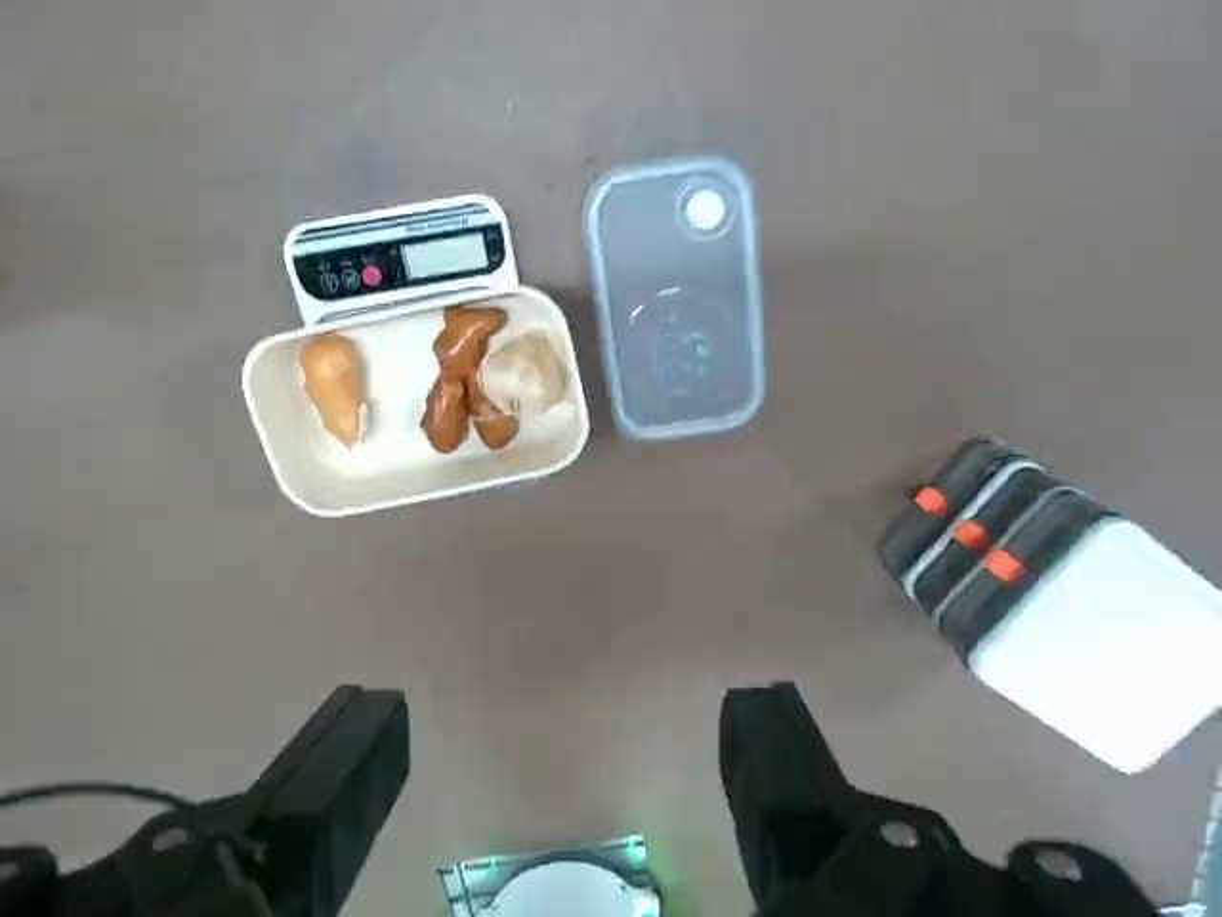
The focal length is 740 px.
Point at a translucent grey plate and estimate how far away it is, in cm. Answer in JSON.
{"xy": [674, 306], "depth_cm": 52.6}
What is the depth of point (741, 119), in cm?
48.5
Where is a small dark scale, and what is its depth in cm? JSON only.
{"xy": [398, 253], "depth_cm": 48.7}
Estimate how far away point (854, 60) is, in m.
0.48
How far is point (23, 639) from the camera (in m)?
0.59
